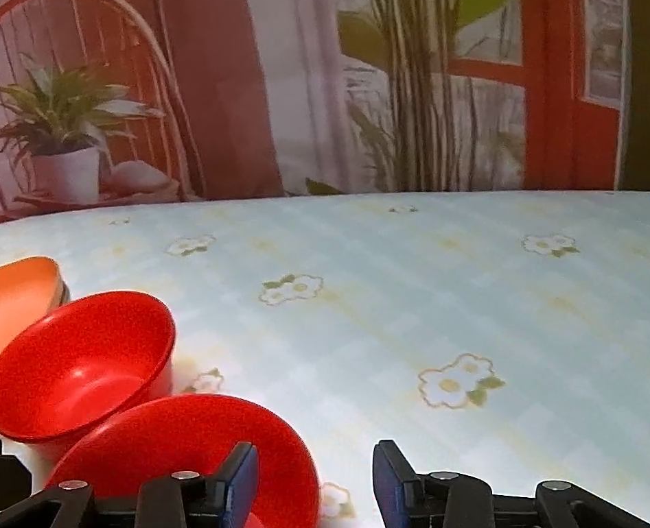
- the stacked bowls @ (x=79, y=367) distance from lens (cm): 28.9
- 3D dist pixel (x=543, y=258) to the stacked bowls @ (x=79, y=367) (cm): 33.4
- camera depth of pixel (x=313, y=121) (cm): 56.6
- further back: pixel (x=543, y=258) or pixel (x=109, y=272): pixel (x=109, y=272)
